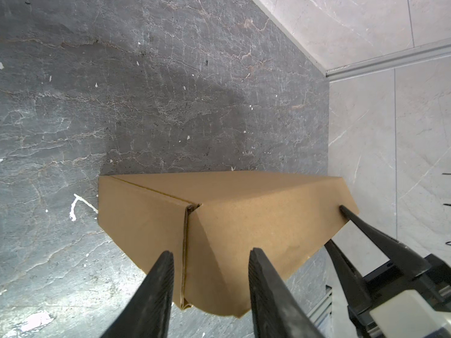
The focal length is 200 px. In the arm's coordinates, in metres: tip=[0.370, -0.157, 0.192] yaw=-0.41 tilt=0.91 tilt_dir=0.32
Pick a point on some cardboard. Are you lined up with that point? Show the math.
Cardboard: pixel (205, 216)
Going straight down, the gripper lands at: (190, 253)
Offset right in the picture ≈ 0.005 m
Offset up in the picture ≈ 0.018 m
Picture right, in the arm's axes = (cos(yaw), sin(yaw)) = (cos(-0.41), sin(-0.41)) = (0.917, -0.399)
Picture up, in the arm's axes = (-sin(yaw), cos(yaw)) = (0.399, 0.917)
Move = offset right × picture right + offset up × picture up = 0.005 × (0.917, -0.399) + 0.018 × (0.399, 0.917) = (0.012, 0.015) m
New position = tip + move = (0.370, -0.157) + (0.012, 0.015) = (0.382, -0.142) m
Distance to move = √(0.012² + 0.015²) = 0.019 m
Lined up (within 0.02 m)? 0.019 < 0.02, so yes
